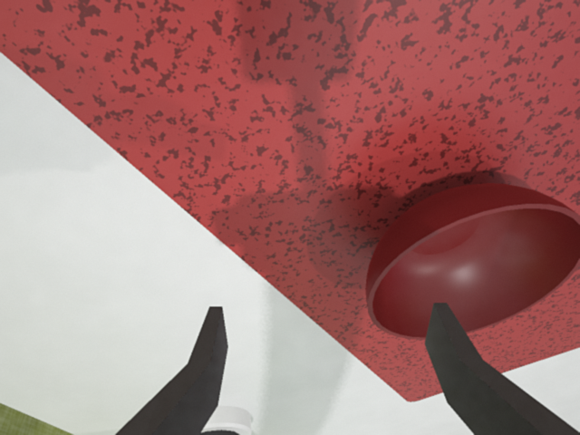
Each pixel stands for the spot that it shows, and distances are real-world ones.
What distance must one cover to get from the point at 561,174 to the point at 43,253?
0.329 m

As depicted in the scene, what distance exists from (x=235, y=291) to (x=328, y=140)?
142mm

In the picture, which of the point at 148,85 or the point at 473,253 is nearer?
the point at 148,85

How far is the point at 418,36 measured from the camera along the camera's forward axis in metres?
0.172

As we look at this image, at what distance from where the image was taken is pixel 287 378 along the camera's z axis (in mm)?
412

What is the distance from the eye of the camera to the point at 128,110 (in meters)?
0.177

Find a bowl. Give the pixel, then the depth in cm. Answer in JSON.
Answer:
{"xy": [471, 257], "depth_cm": 28.4}

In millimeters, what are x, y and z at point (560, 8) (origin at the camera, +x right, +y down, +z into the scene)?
(121, -93, 172)

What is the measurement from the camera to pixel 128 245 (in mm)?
240

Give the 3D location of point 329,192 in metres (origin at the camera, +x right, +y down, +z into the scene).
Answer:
(0.024, -0.015, 0.231)

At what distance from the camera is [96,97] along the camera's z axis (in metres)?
0.171

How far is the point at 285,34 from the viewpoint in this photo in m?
0.164

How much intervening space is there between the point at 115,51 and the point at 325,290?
216 mm

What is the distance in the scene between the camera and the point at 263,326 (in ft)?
1.085

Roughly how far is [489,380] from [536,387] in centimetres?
58.6

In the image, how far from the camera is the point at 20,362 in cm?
31.8

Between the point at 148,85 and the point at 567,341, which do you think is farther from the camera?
the point at 567,341

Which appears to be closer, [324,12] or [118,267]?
[324,12]
